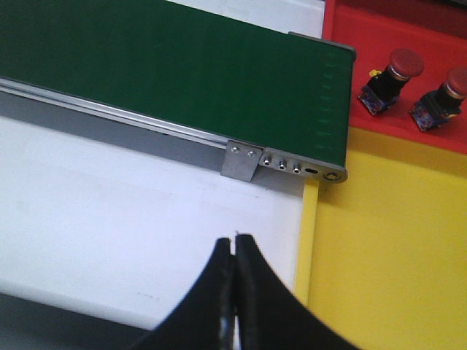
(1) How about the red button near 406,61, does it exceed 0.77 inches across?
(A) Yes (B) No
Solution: A
